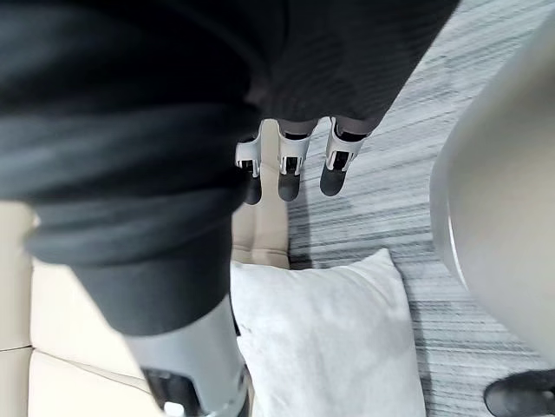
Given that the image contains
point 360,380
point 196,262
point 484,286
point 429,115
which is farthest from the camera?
point 429,115

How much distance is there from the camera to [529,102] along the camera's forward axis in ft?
0.343

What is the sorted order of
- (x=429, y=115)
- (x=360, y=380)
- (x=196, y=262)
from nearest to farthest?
(x=196, y=262)
(x=360, y=380)
(x=429, y=115)

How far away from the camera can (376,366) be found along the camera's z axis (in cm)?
43.9

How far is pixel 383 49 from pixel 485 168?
8.9 cm

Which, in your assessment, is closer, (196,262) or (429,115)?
(196,262)

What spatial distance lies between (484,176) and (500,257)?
0.037m

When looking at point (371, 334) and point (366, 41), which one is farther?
point (371, 334)

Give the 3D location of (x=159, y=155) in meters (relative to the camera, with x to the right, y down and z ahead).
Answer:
(-0.021, -0.012, 0.049)

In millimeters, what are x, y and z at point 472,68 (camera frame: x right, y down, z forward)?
(411, -309, 530)

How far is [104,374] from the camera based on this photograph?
1.505 ft

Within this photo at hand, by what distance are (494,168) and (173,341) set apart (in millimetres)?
143

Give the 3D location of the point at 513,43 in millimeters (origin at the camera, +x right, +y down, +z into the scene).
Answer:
(474, -344, 496)

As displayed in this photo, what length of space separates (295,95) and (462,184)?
100 millimetres

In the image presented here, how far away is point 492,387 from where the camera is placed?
0.473m

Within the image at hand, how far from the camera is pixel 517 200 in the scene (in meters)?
0.109

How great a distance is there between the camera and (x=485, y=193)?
0.119m

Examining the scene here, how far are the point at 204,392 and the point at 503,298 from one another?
13.6 cm

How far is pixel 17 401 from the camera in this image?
0.656 meters

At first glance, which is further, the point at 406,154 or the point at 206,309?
the point at 406,154

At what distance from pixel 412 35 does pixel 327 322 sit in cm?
40.4

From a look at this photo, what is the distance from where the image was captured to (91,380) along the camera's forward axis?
18.93 inches

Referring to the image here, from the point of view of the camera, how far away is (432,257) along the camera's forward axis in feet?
1.773
